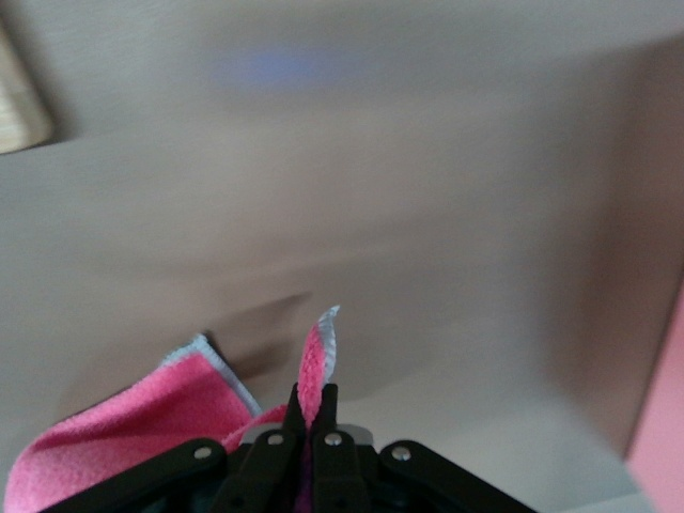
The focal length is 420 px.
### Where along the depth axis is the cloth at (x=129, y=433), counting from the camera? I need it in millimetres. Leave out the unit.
199

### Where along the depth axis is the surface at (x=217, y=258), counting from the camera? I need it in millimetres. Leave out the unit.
175

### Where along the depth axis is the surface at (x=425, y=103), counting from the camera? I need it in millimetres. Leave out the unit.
157

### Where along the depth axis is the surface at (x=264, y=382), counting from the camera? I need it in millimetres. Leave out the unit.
212

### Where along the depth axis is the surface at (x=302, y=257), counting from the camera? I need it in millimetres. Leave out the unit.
181

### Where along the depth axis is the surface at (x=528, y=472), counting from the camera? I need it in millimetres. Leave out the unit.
291

